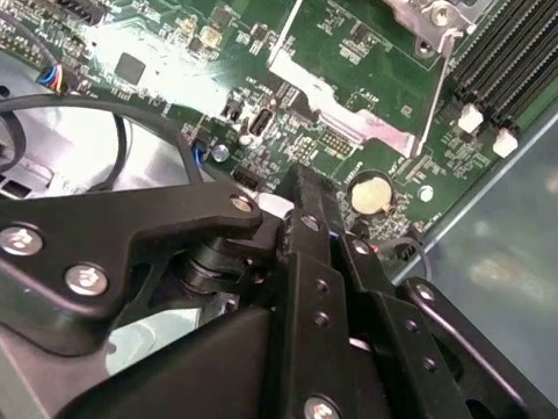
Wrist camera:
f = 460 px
Operator: At which pixel can you see the round coin battery, and how far away, in millimetres?
Robot: (371, 190), 221 mm
